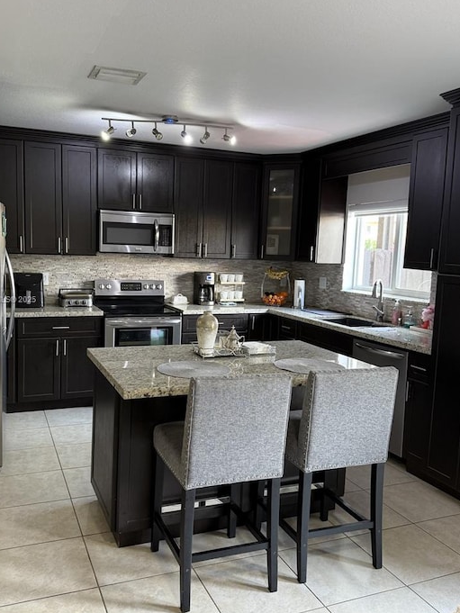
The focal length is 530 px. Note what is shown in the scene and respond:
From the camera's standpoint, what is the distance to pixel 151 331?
5.03 m

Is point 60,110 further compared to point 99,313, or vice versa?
point 99,313

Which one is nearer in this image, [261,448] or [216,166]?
[261,448]

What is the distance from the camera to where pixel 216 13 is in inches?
88.8

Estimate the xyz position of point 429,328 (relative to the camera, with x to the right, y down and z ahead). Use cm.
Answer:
(156, 17, 425)

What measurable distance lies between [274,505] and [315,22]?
2.15 meters

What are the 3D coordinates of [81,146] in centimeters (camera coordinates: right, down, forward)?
(-140, -151, 495)

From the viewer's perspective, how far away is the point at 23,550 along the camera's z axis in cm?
261

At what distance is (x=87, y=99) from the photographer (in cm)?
365

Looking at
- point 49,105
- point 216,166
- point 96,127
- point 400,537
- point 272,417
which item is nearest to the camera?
point 272,417

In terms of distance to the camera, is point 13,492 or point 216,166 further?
point 216,166

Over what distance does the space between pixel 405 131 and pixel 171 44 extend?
7.47ft

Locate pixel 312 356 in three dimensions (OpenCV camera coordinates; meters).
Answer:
(0.49, 0.29, 3.20)

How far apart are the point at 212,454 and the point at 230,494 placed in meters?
0.71

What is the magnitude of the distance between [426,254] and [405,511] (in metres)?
1.78

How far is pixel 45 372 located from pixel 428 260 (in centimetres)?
329

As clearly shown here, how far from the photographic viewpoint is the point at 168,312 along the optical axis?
530cm

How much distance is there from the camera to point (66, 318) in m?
4.72

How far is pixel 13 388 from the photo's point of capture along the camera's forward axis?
458 centimetres

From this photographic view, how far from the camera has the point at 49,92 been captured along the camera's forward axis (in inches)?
137

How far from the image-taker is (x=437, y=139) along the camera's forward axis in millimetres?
3825

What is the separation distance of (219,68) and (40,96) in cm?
141

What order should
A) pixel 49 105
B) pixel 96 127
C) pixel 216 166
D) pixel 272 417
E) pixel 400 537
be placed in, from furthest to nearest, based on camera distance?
1. pixel 216 166
2. pixel 96 127
3. pixel 49 105
4. pixel 400 537
5. pixel 272 417
